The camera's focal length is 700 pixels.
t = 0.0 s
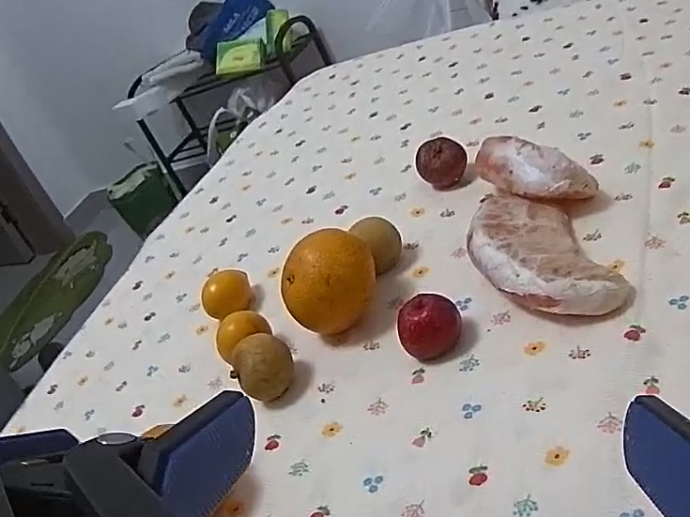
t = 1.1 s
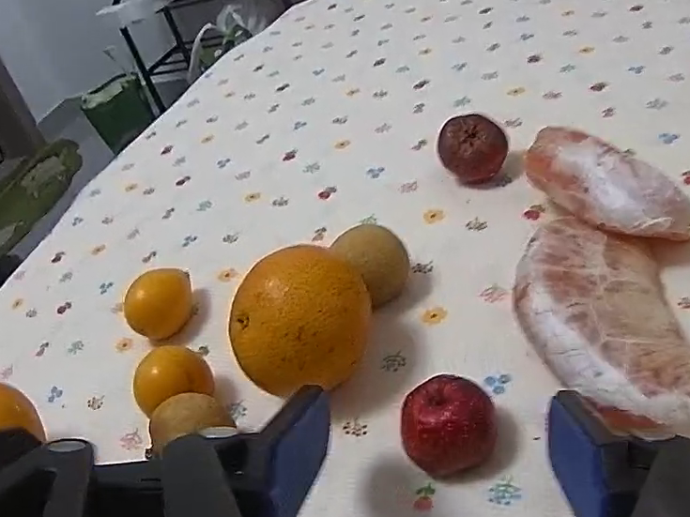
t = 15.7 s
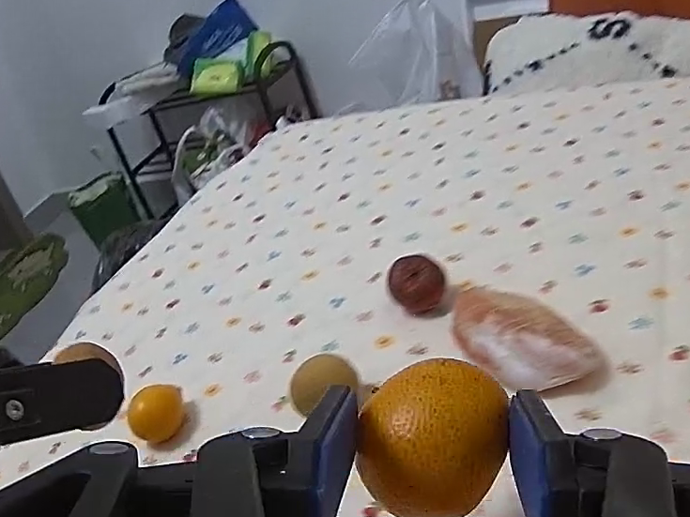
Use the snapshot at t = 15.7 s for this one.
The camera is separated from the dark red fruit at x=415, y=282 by 305 mm.
